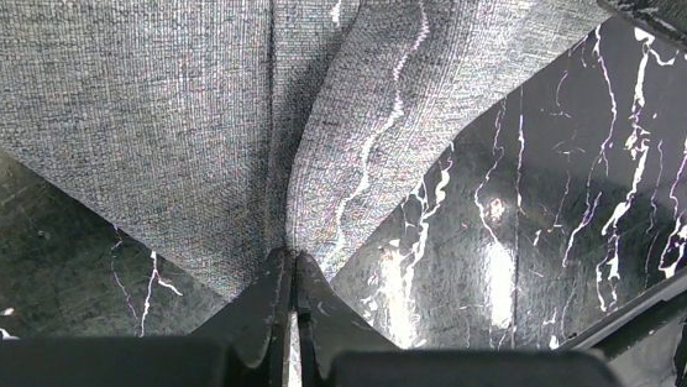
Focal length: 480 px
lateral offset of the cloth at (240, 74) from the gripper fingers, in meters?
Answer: 0.016 m to the left
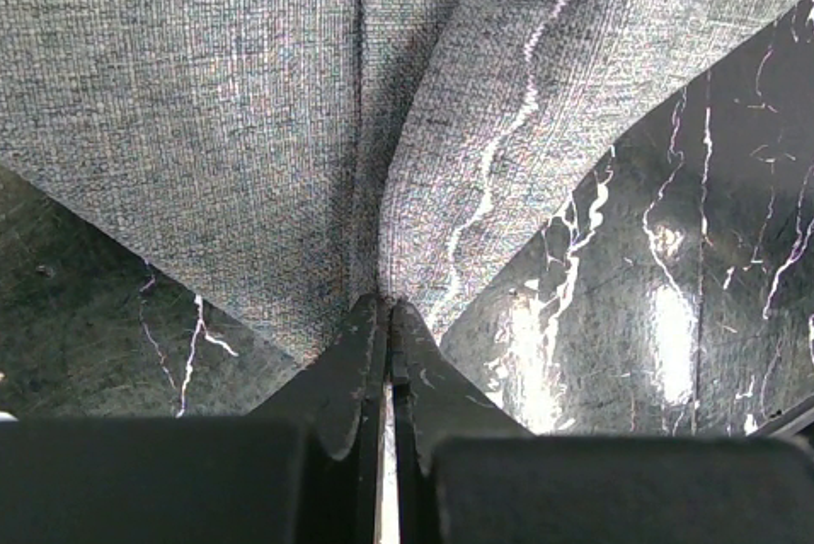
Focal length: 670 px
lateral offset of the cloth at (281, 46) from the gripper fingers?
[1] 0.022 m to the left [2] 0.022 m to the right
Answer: [1]
